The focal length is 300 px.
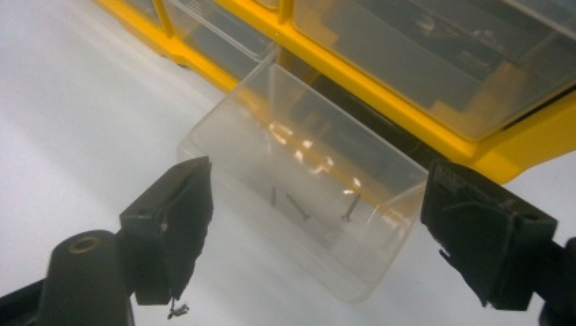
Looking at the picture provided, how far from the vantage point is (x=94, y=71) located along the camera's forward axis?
279 millimetres

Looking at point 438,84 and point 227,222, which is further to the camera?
point 227,222

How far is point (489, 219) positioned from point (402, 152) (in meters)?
0.108

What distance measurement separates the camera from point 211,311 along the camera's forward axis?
0.218 metres

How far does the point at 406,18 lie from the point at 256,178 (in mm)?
173

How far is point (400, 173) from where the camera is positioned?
177 millimetres

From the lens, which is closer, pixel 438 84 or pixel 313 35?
pixel 438 84

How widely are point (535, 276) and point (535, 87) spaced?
7.3 cm

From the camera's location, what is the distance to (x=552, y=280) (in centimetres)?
6.2

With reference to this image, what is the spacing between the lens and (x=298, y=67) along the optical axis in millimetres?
177

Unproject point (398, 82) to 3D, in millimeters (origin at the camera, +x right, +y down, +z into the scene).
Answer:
(54, -39, 142)

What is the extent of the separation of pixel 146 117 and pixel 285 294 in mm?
195

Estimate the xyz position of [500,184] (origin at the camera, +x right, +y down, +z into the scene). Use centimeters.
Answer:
(9.7, 1.0, 13.3)

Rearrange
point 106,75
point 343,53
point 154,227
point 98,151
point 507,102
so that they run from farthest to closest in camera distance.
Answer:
point 106,75, point 98,151, point 343,53, point 507,102, point 154,227

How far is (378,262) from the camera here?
0.137m

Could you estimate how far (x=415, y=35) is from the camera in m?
0.120

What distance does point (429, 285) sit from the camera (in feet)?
0.778
